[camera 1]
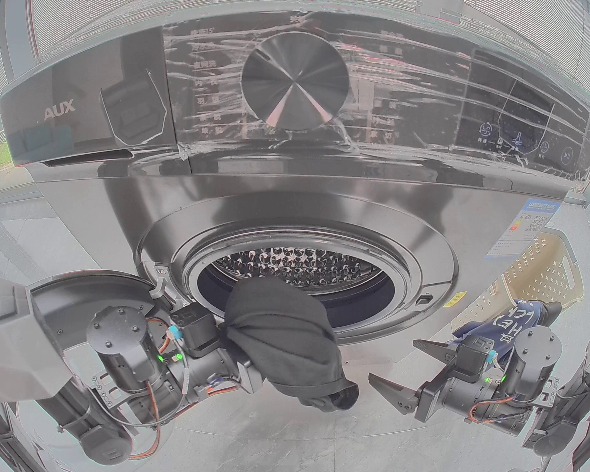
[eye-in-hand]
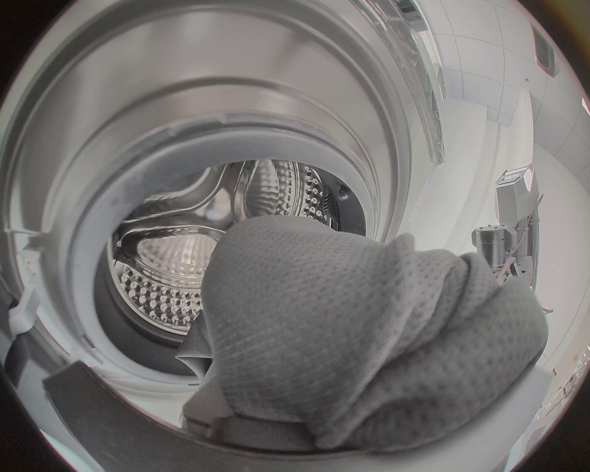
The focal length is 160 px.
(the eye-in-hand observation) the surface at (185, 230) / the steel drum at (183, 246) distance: 1.9 inches
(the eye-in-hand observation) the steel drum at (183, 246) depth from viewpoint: 13.6 inches
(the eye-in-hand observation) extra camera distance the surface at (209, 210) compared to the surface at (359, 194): 7.7 inches
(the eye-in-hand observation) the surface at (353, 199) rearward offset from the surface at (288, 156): 2.5 inches
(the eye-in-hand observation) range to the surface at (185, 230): 12.8 inches
